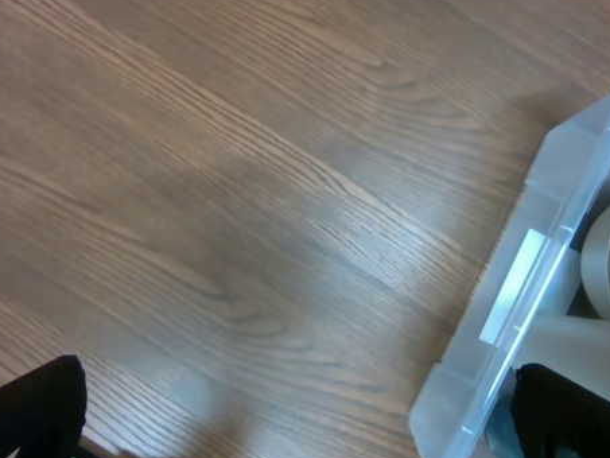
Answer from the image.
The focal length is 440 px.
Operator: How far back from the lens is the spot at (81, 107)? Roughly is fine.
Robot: 437mm
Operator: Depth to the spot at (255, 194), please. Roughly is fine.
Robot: 440mm
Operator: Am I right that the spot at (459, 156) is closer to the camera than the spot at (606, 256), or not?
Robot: no
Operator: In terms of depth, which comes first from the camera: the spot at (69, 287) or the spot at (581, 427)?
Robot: the spot at (581, 427)
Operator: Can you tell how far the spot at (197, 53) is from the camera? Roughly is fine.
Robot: 441mm
